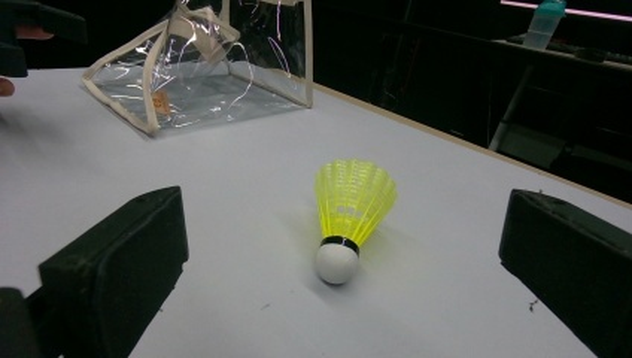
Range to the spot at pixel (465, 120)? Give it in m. approx. 1.83 m
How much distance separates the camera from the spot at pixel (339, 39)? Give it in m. approx. 1.95 m
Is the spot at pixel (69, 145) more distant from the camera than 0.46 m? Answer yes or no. no
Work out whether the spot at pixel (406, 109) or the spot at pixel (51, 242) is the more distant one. the spot at pixel (406, 109)
